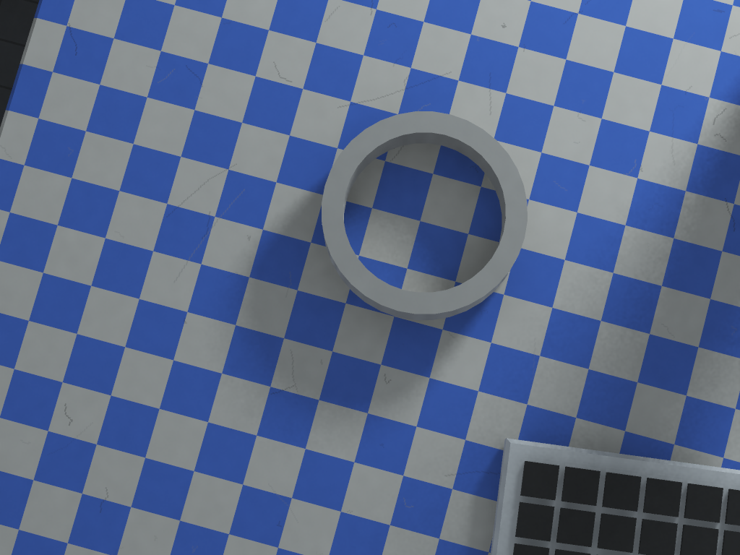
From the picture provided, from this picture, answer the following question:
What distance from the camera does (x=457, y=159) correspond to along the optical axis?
2.853ft

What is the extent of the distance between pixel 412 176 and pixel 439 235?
32 mm

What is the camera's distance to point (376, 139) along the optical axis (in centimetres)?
84.6

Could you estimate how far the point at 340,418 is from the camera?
2.796ft

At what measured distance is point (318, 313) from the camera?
0.86 metres

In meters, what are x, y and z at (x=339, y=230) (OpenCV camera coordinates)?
(-0.014, -0.022, 0.840)

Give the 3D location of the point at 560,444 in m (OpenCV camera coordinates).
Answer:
(0.090, 0.079, 0.850)

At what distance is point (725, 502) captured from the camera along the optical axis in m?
0.83

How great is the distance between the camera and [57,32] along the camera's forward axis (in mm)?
878

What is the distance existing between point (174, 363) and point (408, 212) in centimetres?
13.3

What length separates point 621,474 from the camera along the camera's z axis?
83.1cm

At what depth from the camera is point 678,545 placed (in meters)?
0.83

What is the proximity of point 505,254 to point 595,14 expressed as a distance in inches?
5.25

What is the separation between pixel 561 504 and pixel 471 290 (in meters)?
0.11

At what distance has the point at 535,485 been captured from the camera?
831mm

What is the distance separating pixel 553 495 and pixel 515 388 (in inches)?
2.19

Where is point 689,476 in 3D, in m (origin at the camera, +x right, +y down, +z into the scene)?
(0.148, 0.092, 0.834)

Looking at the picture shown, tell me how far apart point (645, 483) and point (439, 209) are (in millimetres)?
162
